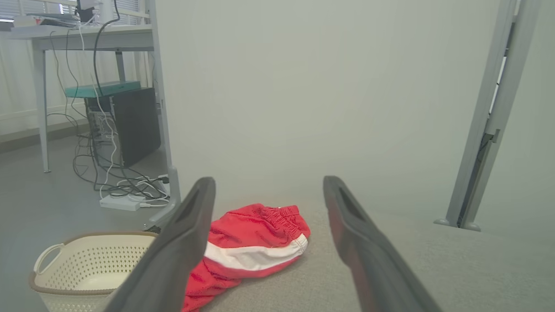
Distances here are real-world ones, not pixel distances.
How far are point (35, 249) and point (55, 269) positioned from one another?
37.4 cm

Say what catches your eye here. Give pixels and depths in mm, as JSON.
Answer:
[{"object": "garment", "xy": [251, 248], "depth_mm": 338}]

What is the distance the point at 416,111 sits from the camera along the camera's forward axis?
2.289 feet

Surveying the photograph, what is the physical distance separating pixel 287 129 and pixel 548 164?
655 millimetres

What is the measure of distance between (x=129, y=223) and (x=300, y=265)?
998 mm

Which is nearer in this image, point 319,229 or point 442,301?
point 442,301

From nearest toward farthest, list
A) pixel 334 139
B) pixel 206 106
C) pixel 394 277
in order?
pixel 394 277 → pixel 334 139 → pixel 206 106

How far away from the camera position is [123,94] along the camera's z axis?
5.343 feet

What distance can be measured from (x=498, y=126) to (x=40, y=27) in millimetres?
1670

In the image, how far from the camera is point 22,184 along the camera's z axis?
1446mm

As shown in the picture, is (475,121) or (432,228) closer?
(432,228)

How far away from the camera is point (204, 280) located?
29.7cm

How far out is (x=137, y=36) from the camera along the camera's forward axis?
3.286 ft

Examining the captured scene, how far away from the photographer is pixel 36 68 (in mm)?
1381

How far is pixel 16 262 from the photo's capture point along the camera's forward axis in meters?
0.878

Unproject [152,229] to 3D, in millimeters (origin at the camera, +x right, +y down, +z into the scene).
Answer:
(-471, 279, 998)

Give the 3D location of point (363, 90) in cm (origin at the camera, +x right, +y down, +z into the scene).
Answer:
(22.8, -17.5, 73.2)

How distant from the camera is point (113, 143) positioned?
1.605 metres
